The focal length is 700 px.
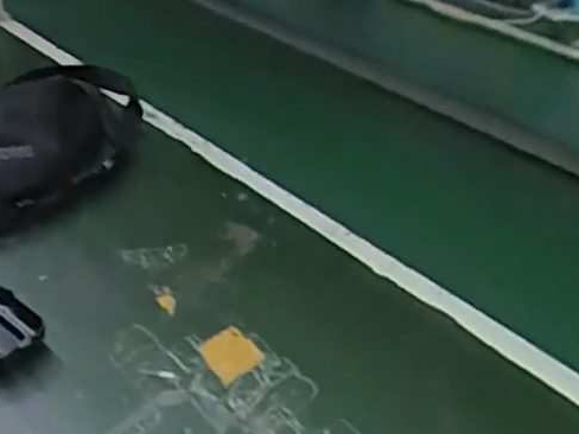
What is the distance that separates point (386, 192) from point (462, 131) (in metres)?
0.286

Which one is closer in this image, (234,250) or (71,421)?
(71,421)

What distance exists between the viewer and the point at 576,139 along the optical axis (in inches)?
46.45

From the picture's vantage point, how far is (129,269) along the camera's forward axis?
64.9 cm

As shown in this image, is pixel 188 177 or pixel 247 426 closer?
pixel 247 426

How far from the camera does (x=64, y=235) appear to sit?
0.667 meters

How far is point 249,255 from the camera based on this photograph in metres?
0.684

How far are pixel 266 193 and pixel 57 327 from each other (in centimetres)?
24.7

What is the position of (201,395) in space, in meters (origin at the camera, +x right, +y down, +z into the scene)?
(-0.069, 0.140, 0.546)

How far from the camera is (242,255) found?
0.685m

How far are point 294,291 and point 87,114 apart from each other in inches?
13.62

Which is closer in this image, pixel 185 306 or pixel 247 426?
pixel 247 426

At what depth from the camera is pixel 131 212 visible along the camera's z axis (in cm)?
69.9

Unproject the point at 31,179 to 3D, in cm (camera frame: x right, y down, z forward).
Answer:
(-25.3, -3.7, 67.8)

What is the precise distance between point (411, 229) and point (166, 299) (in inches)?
37.57

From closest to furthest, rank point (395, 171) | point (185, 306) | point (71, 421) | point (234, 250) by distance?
point (71, 421) < point (185, 306) < point (234, 250) < point (395, 171)

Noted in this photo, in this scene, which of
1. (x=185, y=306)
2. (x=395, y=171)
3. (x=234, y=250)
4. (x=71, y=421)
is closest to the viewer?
(x=71, y=421)

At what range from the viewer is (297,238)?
2.294 feet

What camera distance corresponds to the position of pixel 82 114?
800 mm

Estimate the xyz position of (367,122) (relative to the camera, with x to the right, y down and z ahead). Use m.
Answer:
(0.136, -0.165, 1.227)

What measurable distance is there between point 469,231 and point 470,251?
0.053 meters

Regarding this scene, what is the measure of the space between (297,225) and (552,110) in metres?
0.684

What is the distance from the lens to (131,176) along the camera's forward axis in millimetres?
726
